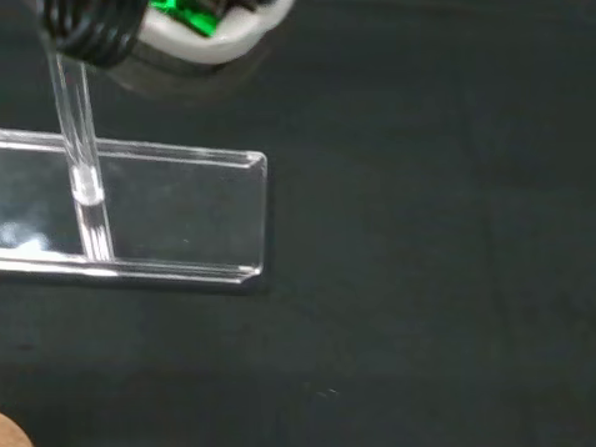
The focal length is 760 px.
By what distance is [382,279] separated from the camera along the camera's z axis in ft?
1.415

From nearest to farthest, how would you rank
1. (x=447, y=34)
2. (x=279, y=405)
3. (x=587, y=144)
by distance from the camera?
1. (x=279, y=405)
2. (x=587, y=144)
3. (x=447, y=34)

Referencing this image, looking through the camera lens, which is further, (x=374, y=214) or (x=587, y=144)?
(x=587, y=144)

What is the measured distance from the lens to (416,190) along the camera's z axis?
0.483m

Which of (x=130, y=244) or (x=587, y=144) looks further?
(x=587, y=144)

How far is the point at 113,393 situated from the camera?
371 mm

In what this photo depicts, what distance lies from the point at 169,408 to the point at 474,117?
0.300 m

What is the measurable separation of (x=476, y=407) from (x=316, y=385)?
0.082 m

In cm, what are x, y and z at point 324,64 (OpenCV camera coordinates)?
(1.9, -11.7, 56.2)

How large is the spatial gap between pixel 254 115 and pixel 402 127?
102 mm

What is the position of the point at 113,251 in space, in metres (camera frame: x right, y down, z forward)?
(-0.102, 0.016, 0.427)

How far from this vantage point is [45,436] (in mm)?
354

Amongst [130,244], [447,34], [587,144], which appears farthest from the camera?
[447,34]

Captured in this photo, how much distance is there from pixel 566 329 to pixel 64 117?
29.3cm

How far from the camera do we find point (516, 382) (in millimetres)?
394

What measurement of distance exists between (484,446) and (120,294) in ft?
0.666

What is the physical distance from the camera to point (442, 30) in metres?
0.606

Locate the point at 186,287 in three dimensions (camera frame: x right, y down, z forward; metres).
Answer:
(-0.060, 0.035, 0.416)

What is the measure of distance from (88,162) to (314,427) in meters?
0.191

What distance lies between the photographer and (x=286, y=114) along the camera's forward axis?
1.707ft

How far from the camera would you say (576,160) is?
0.517 m

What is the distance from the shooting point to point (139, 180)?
46.5 cm

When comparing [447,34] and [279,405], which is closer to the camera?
[279,405]
